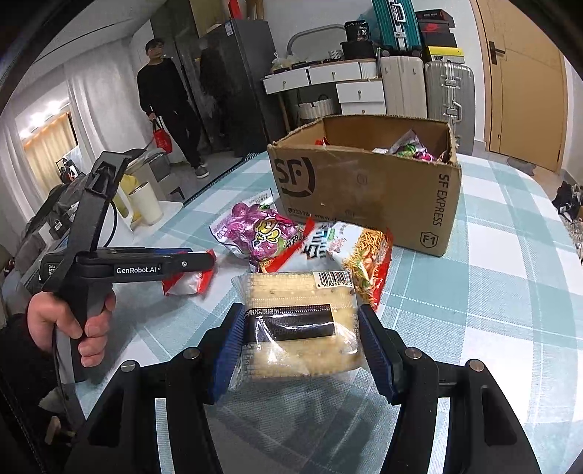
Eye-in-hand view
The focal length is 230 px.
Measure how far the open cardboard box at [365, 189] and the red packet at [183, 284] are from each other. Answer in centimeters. 21.8 cm
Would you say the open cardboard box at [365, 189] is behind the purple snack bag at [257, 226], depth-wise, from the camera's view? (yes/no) no
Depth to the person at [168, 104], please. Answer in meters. 1.705 m
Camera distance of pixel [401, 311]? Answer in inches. 6.9 in
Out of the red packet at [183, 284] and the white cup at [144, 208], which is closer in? the red packet
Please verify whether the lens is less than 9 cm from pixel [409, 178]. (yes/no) no
